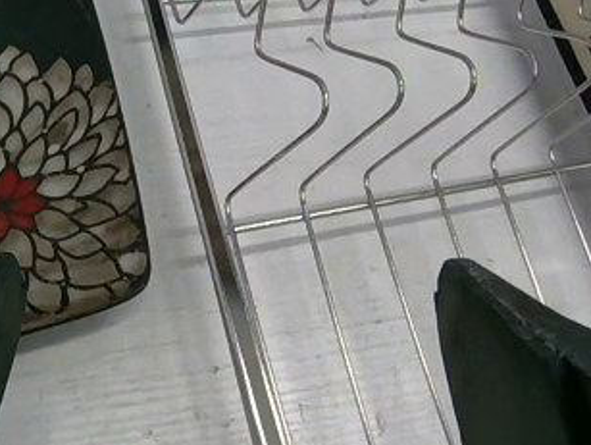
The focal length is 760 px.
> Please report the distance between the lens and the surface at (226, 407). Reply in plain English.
Depth: 293 mm.
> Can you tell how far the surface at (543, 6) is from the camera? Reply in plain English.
375 mm, roughly.
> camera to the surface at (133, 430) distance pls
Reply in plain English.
That's 281 mm.
